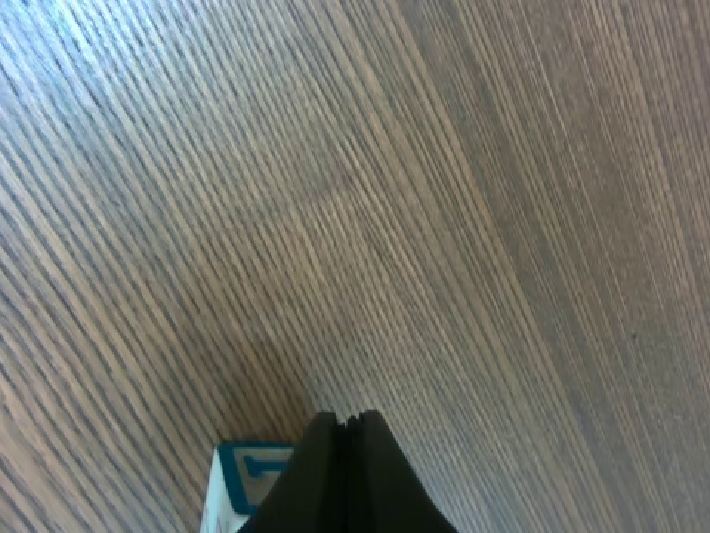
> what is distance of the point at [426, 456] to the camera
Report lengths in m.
Maybe 0.138 meters.
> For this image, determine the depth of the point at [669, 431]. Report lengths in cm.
That's 17.7 centimeters.
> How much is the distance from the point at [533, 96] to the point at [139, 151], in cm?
Just about 10.4 centimeters.
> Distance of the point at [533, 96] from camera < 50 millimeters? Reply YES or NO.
NO
